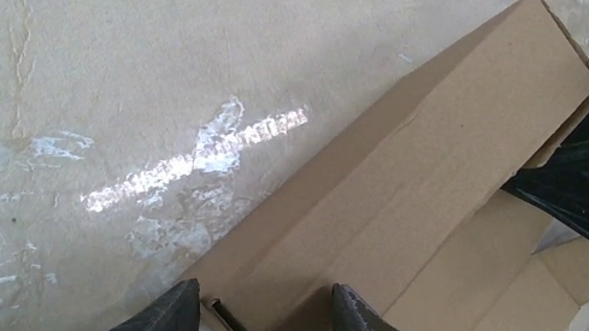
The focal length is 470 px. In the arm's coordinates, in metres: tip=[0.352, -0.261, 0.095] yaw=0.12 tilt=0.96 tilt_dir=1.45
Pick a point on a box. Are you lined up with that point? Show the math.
Box: pixel (373, 216)
Going straight down, the gripper lands at: (263, 291)
Gap right in the image ≈ 0.036 m
Gap up in the image ≈ 0.024 m
Image right, in the arm's axes = (cos(yaw), sin(yaw)) = (cos(0.12), sin(0.12)) = (0.993, 0.120)
Image up, in the arm's axes = (-sin(yaw), cos(yaw)) = (-0.120, 0.993)
Move = gap right * image right + gap up * image up = 0.036 * (0.993, 0.120) + 0.024 * (-0.120, 0.993) = (0.033, 0.028) m
New position = tip + move = (0.352, -0.261) + (0.033, 0.028) = (0.385, -0.233) m
Length of the move = sqrt(0.033^2 + 0.028^2) = 0.043 m
Lined up (within 0.02 m)? 0.043 >= 0.02, so no
